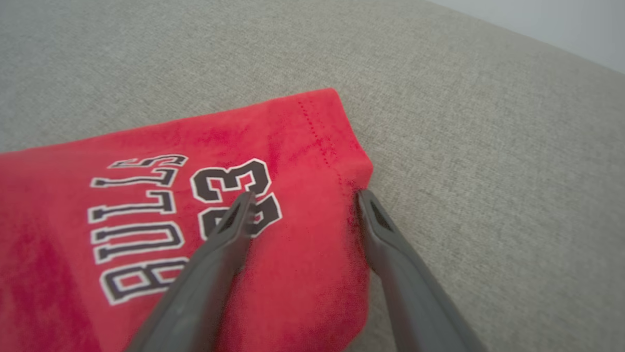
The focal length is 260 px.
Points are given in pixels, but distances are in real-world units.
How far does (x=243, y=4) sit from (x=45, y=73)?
12.9 cm

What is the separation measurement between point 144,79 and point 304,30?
3.67 inches

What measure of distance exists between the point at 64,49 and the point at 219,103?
129mm

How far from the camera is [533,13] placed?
0.545ft

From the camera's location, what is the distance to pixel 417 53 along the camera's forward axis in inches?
5.89

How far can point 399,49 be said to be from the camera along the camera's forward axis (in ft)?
0.495

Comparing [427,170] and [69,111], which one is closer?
[427,170]

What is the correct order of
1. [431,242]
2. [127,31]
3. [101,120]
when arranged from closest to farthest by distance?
[431,242] < [101,120] < [127,31]

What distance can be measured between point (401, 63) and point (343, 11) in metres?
0.056

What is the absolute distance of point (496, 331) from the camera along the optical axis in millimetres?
77

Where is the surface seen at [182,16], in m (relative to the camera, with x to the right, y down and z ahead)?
(-0.084, -0.103, 0.170)

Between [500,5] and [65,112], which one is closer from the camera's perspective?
[65,112]

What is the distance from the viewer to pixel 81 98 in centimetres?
13.7

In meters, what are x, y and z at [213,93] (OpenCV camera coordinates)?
(-0.049, -0.041, 0.130)

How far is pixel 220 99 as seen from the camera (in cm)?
12.8

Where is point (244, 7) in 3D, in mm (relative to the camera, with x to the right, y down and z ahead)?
(-44, -109, 171)

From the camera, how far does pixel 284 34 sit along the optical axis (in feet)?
0.506

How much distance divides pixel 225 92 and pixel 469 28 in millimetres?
153

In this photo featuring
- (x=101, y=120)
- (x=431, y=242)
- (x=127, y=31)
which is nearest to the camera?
(x=431, y=242)

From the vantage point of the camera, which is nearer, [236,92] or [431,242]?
[431,242]

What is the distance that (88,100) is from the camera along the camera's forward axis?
13.5cm

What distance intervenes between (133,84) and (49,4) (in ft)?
0.547

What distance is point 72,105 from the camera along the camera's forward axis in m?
0.135
